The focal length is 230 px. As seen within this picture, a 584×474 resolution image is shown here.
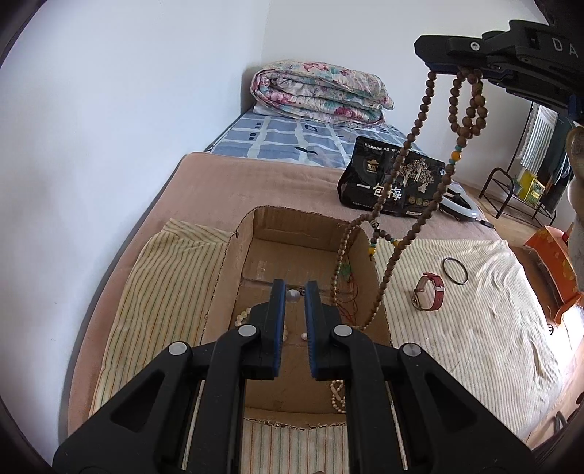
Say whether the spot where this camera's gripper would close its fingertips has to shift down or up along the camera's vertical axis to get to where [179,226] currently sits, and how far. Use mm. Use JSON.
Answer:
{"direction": "up", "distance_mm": 41}

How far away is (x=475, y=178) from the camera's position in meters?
1.674

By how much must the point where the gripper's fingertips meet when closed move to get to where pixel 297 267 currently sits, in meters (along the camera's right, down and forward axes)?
(0.006, 0.018, 0.183)

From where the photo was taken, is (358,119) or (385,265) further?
(358,119)

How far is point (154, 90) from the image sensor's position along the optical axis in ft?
0.981

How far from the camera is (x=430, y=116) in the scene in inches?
54.54

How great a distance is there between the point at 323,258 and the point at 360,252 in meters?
0.058

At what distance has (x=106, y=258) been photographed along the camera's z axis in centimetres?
25.8

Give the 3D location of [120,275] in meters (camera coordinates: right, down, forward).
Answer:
(-0.249, 0.066, 0.250)

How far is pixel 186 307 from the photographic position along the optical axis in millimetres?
241

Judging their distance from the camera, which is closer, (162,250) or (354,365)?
(354,365)

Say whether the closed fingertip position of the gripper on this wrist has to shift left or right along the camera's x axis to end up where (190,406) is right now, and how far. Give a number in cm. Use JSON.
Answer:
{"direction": "left", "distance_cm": 3.4}

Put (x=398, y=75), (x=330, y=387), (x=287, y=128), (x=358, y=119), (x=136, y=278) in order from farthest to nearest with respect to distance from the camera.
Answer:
1. (x=398, y=75)
2. (x=358, y=119)
3. (x=287, y=128)
4. (x=136, y=278)
5. (x=330, y=387)

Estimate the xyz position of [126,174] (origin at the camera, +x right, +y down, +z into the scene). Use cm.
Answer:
(-27.9, -9.3, 29.3)

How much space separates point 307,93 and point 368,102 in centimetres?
31.5

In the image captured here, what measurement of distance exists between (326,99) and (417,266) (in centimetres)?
96.8

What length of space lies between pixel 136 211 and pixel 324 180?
423mm

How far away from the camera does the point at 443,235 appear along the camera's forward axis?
0.450 metres

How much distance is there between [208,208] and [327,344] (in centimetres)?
37.0

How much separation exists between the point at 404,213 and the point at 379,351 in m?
0.459

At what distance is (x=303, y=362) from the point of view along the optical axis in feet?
0.705

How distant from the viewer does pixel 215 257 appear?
30.7 cm

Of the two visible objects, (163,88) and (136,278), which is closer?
(136,278)

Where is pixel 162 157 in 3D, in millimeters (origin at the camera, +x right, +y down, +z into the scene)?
(-279, -154, 403)

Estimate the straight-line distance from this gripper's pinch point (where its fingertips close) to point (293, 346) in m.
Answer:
0.137

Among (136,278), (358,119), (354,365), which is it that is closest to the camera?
(354,365)

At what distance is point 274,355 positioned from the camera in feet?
0.229
